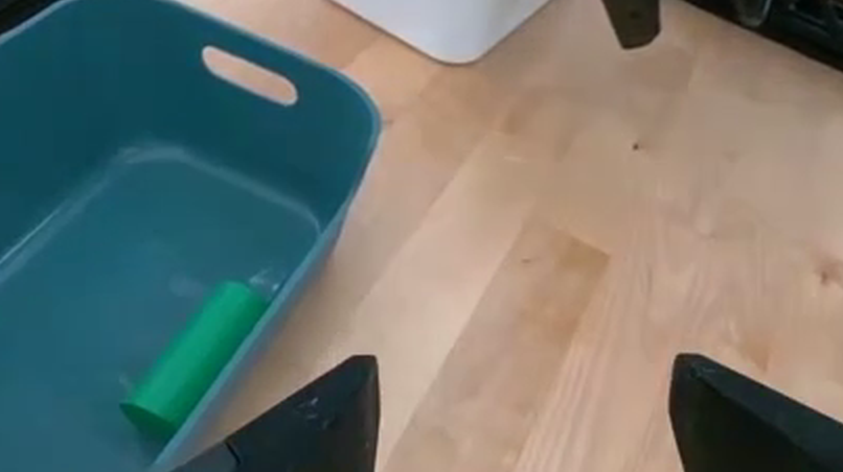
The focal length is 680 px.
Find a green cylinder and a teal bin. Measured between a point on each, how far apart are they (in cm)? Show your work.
Green cylinder: at (187, 368), depth: about 24.4 cm
Teal bin: at (24, 222), depth: about 28.6 cm
Offset in the image plane: about 10.4 cm
Depth offset = 28.6 - 24.4 = 4.2 cm
Straight-line distance = sqrt(offset in the image plane^2 + depth offset^2) = sqrt(10.4^2 + 4.2^2) = 11.2 cm
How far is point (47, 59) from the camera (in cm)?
26.9
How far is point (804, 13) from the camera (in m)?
0.509
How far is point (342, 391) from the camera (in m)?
0.090
